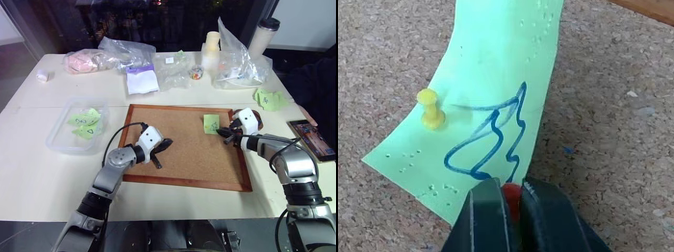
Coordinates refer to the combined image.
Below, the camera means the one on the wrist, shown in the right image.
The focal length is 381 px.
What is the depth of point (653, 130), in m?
0.116
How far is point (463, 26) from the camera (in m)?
0.124
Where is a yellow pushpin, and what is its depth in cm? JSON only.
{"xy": [431, 109], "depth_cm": 11.8}
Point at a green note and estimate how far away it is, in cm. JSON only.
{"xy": [485, 87], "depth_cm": 12.1}
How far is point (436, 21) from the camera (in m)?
0.147
